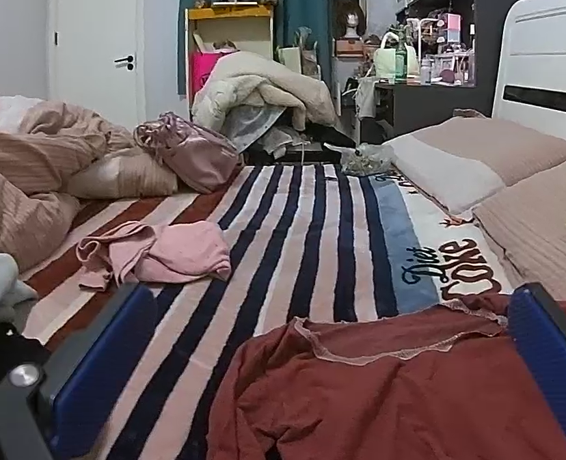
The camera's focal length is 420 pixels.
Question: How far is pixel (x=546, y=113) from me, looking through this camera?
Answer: Close to 106.1 centimeters.

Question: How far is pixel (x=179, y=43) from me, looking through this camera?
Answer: Close to 283.1 centimeters.

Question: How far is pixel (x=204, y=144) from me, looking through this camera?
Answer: Close to 113.4 centimeters.

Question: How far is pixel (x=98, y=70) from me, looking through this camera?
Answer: Close to 294.8 centimeters.

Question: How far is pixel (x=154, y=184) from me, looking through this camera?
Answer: Close to 110.7 centimeters.

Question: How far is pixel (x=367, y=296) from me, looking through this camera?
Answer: Close to 64.3 centimeters.

